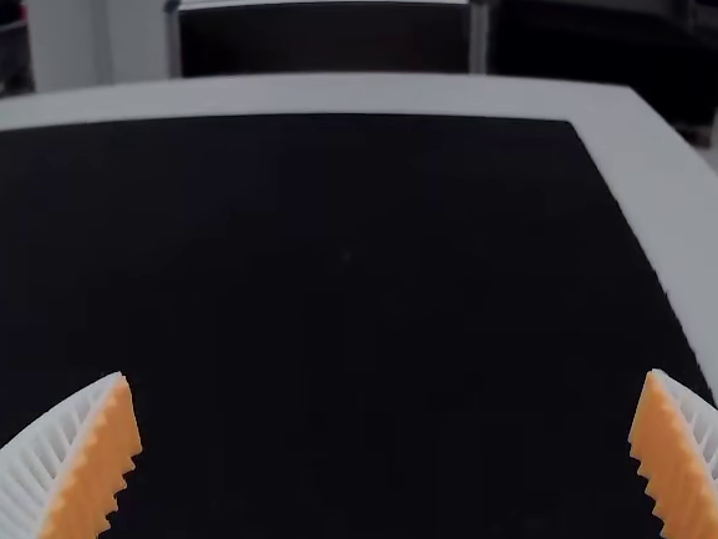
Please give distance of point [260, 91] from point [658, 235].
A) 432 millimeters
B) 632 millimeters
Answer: B
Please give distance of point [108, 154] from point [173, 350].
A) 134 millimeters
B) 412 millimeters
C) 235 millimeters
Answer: B
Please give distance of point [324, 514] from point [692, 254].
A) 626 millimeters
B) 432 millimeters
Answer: B
